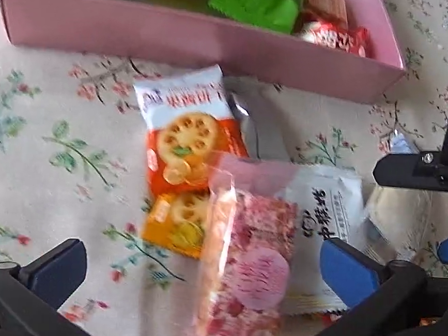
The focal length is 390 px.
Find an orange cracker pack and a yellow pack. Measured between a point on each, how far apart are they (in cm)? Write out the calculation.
Orange cracker pack: pixel (187, 112), depth ≈ 19.4 cm
Yellow pack: pixel (175, 222), depth ≈ 18.0 cm
Offset across the image ≈ 5.3 cm
Depth offset = 19.4 - 18.0 = 1.4 cm
Distance = √(offset across the image² + depth offset²) = √(5.3² + 1.4²) = 5.5 cm
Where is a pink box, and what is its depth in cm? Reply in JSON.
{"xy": [52, 19], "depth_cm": 18.4}
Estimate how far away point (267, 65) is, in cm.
22.7
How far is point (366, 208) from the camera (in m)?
0.198
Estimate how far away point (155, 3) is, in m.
0.234
